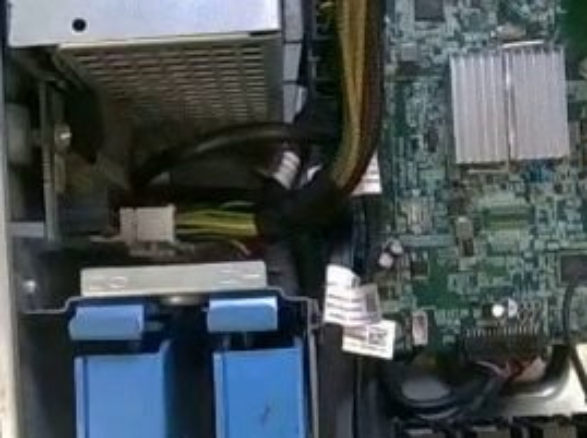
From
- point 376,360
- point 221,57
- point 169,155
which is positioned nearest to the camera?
point 221,57

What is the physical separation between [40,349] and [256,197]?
0.386 feet

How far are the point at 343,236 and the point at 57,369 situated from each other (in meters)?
0.116

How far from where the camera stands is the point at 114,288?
0.204 m

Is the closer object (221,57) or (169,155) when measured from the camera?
(221,57)

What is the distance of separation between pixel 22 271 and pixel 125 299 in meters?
0.025

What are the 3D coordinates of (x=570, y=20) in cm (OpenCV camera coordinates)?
(10.9, -7.7, 35.2)

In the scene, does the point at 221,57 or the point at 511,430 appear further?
the point at 511,430

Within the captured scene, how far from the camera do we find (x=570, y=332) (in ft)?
1.101

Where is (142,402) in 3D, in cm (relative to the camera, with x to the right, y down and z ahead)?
(-3.6, 4.4, 20.1)

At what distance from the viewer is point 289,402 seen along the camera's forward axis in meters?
0.202

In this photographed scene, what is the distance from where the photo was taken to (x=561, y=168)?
1.138 feet

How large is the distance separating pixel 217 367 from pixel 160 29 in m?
0.078

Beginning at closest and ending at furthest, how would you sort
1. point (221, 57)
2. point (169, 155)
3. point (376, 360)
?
1. point (221, 57)
2. point (169, 155)
3. point (376, 360)

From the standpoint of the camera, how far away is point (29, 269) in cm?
20.1

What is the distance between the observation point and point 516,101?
0.340m

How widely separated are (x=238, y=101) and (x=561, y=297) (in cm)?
16.1

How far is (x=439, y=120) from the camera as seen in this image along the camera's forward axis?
1.142 ft

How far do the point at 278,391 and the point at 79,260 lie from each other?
68mm

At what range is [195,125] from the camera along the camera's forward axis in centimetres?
29.1

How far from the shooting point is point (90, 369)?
0.659ft

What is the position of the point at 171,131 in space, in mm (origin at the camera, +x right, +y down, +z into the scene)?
(-41, -29, 293)

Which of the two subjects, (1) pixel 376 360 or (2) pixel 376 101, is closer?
(2) pixel 376 101
